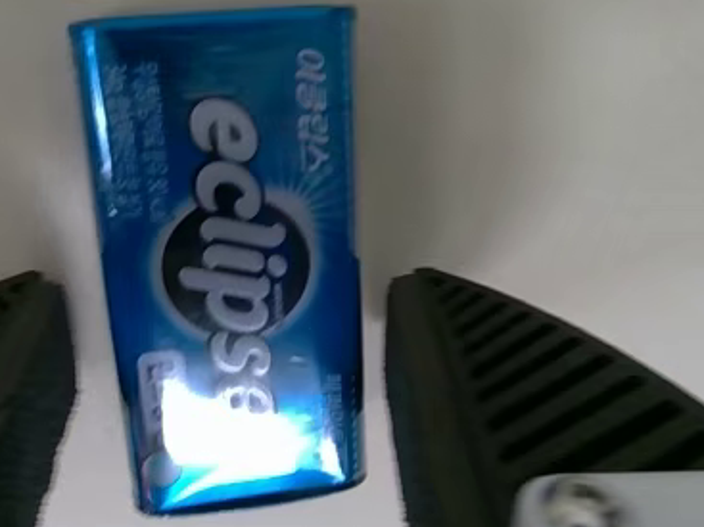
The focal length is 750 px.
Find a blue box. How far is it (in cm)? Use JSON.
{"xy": [217, 114], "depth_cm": 9.9}
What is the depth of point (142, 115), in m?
0.098
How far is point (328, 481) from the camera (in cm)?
11.7
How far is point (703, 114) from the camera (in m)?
0.126
